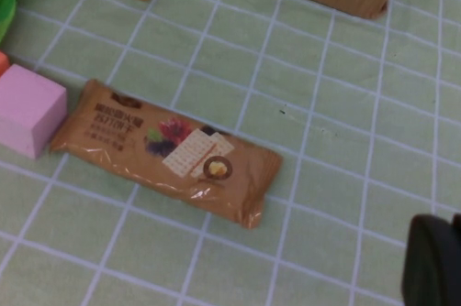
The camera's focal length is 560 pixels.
**Question:** What depth does the camera see the brown biscuit packet located at (x=150, y=145) at?
**Answer:** Approximately 346 mm.

**Question:** Need the brown biscuit packet located at (x=150, y=145)'s length.
**Answer:** Estimated 131 mm.

**Question:** Distance from the pink block located at (x=23, y=108) to the brown biscuit packet located at (x=150, y=145)?
**Answer:** It comes to 77 mm.

